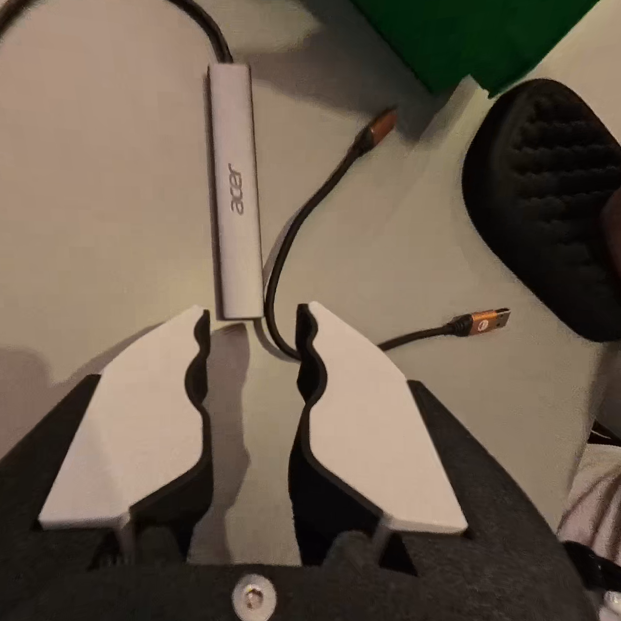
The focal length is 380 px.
**Question:** Which one's further back, the point at column 531, row 401 or the point at column 292, row 282? Answer in JSON.
**Answer:** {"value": "point at column 531, row 401"}

**Question:** Please report the distance between the lens and the point at column 232, row 592. [centimeters] Answer in JSON.
**Answer:** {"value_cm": 4.7}

**Question:** Which is at a greater distance from the camera, the point at column 378, row 320 or the point at column 79, row 355? Answer in JSON.
**Answer:** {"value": "point at column 378, row 320"}

**Question:** Is the separation between the point at column 305, row 5 and the camera under 10 centimetres? Answer in JSON.
**Answer:** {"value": false}

**Question:** Please report the distance between the lens and the point at column 367, row 539. [centimeters] Answer in JSON.
**Answer:** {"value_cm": 6.2}

**Question:** How far is the point at column 531, row 401 to the point at column 232, row 592? [centimeters] Answer in JSON.
**Answer:** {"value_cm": 27.2}

